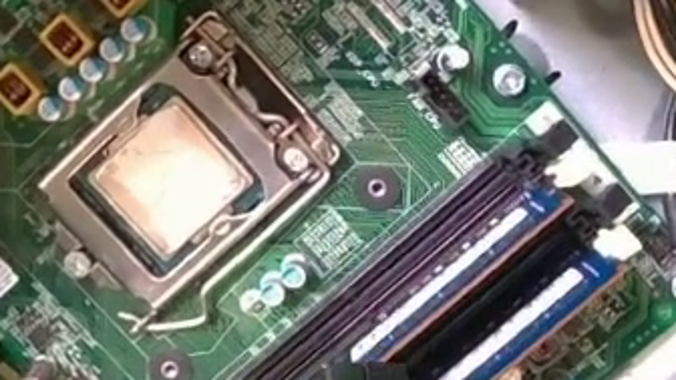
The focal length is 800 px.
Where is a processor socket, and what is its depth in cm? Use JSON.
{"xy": [210, 157], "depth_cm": 20.3}
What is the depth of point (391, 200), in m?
0.208
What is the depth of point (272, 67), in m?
0.204
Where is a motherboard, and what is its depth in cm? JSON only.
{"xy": [151, 91], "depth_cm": 20.2}
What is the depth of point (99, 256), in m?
0.209
